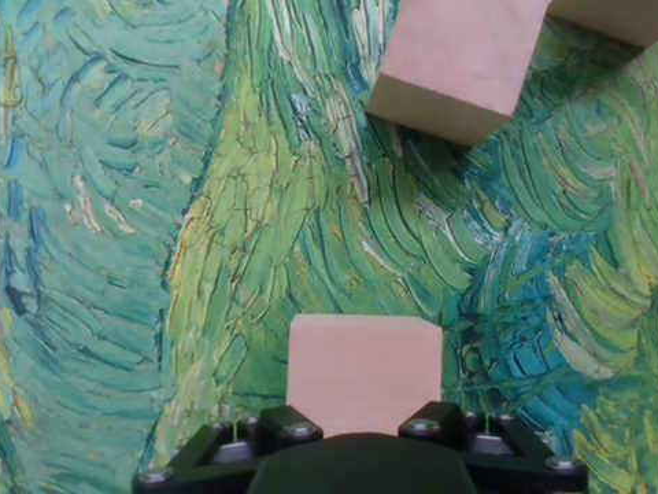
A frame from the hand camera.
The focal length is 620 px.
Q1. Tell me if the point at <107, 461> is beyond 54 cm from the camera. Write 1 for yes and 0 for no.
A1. 0

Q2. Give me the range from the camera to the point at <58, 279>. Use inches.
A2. Estimated at 11.6 in.

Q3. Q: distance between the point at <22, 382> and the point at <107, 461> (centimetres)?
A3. Around 5.2 cm, point to point.

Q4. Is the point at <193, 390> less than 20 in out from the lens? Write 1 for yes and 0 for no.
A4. 1

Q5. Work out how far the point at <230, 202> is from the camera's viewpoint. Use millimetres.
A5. Maybe 301 mm.

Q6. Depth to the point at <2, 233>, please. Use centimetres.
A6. Roughly 29.4 cm from the viewpoint.

